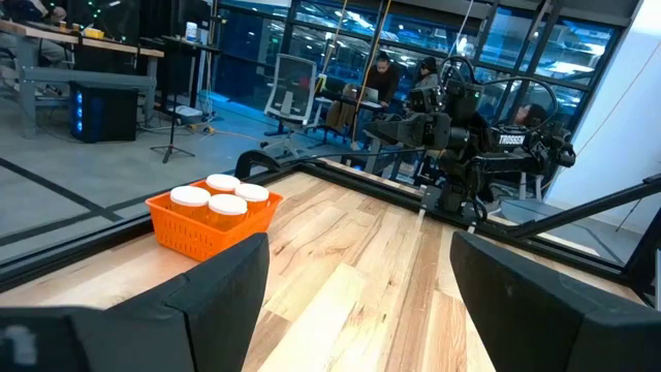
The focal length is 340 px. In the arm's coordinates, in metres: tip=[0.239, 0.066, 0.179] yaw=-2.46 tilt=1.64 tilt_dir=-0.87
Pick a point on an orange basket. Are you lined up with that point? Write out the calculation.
Orange basket: pixel (184, 234)
Going straight down, the gripper lands: below the image
Gap right in the image ≈ -0.152 m
Gap up in the image ≈ 0.256 m
Image right, in the arm's axes = (cos(yaw), sin(yaw)) = (cos(-2.46), sin(-2.46)) = (-0.777, -0.630)
Image up, in the arm's axes = (-sin(yaw), cos(yaw)) = (0.630, -0.777)
Move = gap right · image right + gap up · image up = -0.152 · (-0.777, -0.630) + 0.256 · (0.630, -0.777) = (0.279, -0.103) m
Goal = tip + move = (0.239, 0.066) + (0.279, -0.103) = (0.518, -0.037) m
Length of the move = √(0.279² + (-0.103)²) = 0.297 m
Lined up (within 0.02 m)? 0.297 ≥ 0.02, so no
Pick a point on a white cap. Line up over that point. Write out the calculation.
White cap: pixel (187, 195)
Going straight down, the gripper lands: below the image
Gap right in the image ≈ -0.163 m
Gap up in the image ≈ 0.279 m
Image right, in the arm's axes = (cos(yaw), sin(yaw)) = (cos(-2.46), sin(-2.46)) = (-0.777, -0.630)
Image up, in the arm's axes = (-sin(yaw), cos(yaw)) = (0.630, -0.777)
Move = gap right · image right + gap up · image up = -0.163 · (-0.777, -0.630) + 0.279 · (0.630, -0.777) = (0.302, -0.114) m
Goal = tip + move = (0.239, 0.066) + (0.302, -0.114) = (0.541, -0.048) m
Length of the move = √(0.302² + (-0.114)²) = 0.323 m
Already lined up (within 0.02 m)? 0.323 ≥ 0.02, so no
